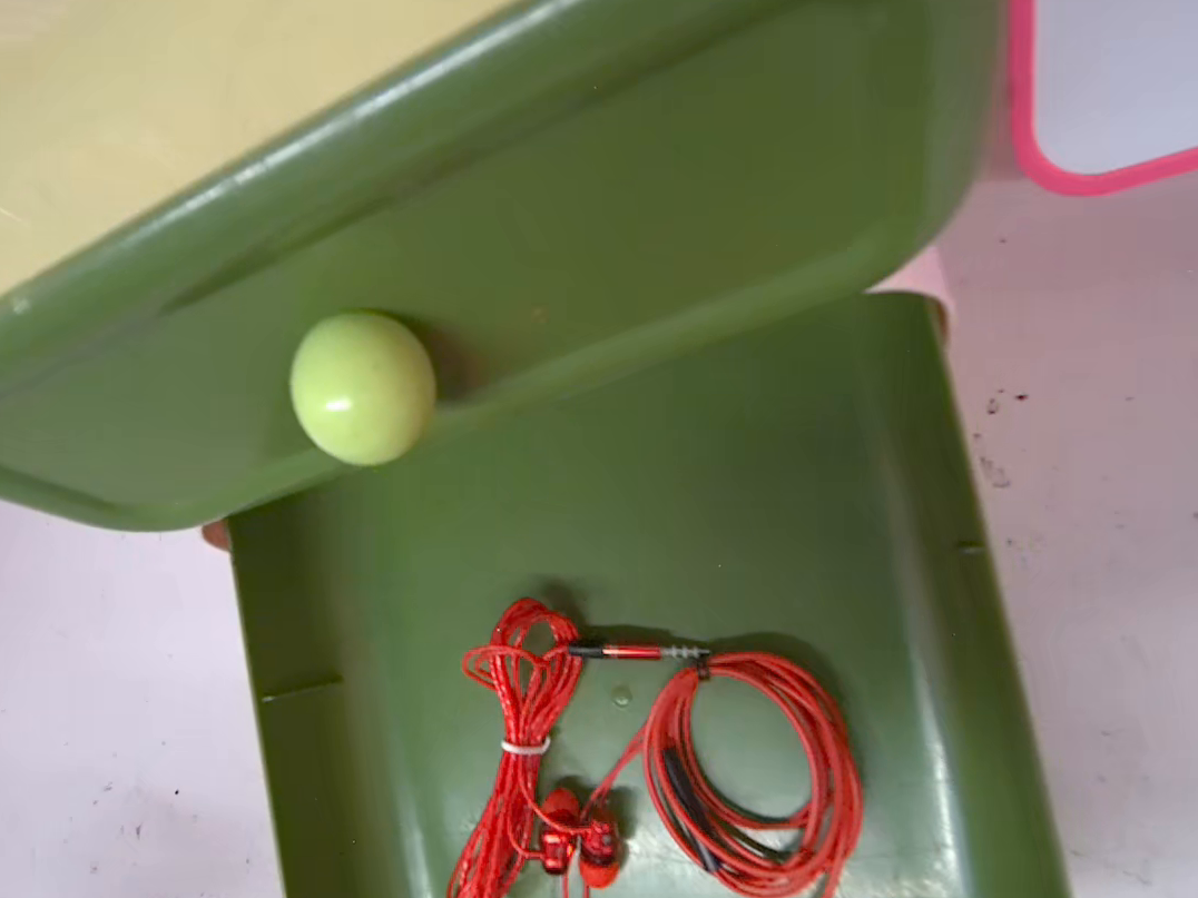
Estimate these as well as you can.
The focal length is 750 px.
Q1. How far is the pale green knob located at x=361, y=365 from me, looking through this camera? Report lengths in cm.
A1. 12.3 centimetres

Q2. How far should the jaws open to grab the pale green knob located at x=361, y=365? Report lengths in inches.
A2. 0.9 inches

